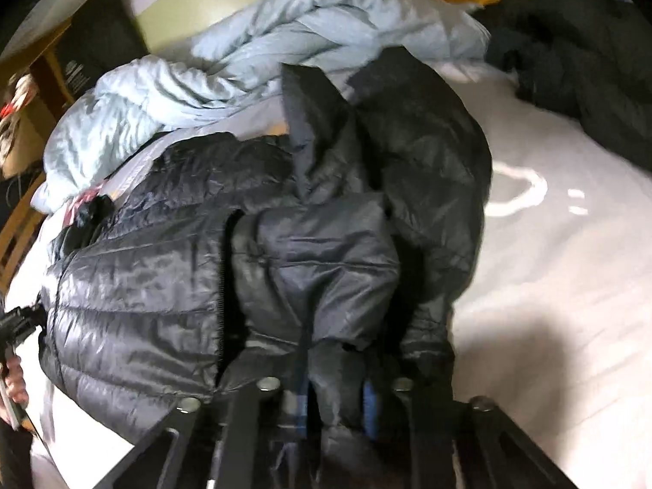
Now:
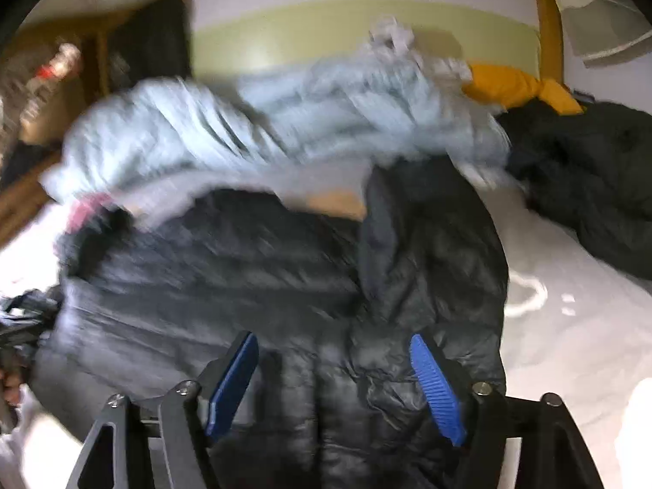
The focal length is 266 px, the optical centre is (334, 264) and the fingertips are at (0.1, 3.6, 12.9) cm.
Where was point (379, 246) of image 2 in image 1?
[300, 147]
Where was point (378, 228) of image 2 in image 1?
[295, 127]
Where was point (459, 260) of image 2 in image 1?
[420, 150]
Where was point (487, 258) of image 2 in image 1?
[454, 142]
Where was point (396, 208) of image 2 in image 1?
[310, 101]
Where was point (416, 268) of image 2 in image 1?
[345, 164]
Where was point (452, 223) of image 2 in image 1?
[408, 111]
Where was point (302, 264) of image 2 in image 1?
[246, 193]
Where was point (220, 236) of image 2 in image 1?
[175, 188]
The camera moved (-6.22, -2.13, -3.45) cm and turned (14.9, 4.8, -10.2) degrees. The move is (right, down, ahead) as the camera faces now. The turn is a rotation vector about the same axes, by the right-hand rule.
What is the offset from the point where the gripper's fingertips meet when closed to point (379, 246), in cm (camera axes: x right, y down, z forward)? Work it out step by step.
In image 1: (300, 147)
Lens distortion: small
Corrected for the turn = (300, 147) rotated by (-14.9, -4.8, 10.2) degrees = (295, 216)
Disparity in x = 295 − 379 = -84 px
Pixels from centre = 295 − 334 = -39 px
Depth = (focal length × move right − pixels from centre × move ahead) / disparity = (266 × (-6.22) − (-39) × (-3.45)) / (-84) = (-1654.52 − 134.55) / (-84) = -1789.07 / (-84) = 21.3 cm
Right of the camera = (x − centre x) × depth / focal length = (379 − 334) × 21.3 / 266 = 3.6 cm
Down from the camera = (y − centre y) × depth / focal length = (246 − 264) × 21.3 / 266 = -1.4 cm
From the fingertips = (right, down, depth) − fingertips = (3.6, -1.4, 21.3) − (0.1, 3.6, 12.9) = (3.5, -5.0, 8.4) cm
If I closed now, would that point be between the fingertips? no
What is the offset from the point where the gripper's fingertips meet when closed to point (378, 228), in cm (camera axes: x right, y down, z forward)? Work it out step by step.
In image 1: (295, 127)
Lens distortion: significant, but it mostly cancels in the depth
Corrected for the turn = (295, 127) rotated by (-14.9, -4.8, 10.2) degrees = (294, 198)
Disparity in x = 294 − 378 = -84 px
Pixels from centre = 294 − 334 = -40 px
Depth = (focal length × move right − pixels from centre × move ahead) / disparity = (266 × (-6.22) − (-40) × (-3.45)) / (-84) = (-1654.52 − 138) / (-84) = -1792.52 / (-84) = 21.3 cm
Right of the camera = (x − centre x) × depth / focal length = (378 − 334) × 21.3 / 266 = 3.5 cm
Down from the camera = (y − centre y) × depth / focal length = (228 − 264) × 21.3 / 266 = -2.9 cm
From the fingertips = (right, down, depth) − fingertips = (3.5, -2.9, 21.3) − (0.1, 3.6, 12.9) = (3.4, -6.5, 8.4) cm
If I closed now, would that point be between the fingertips? no
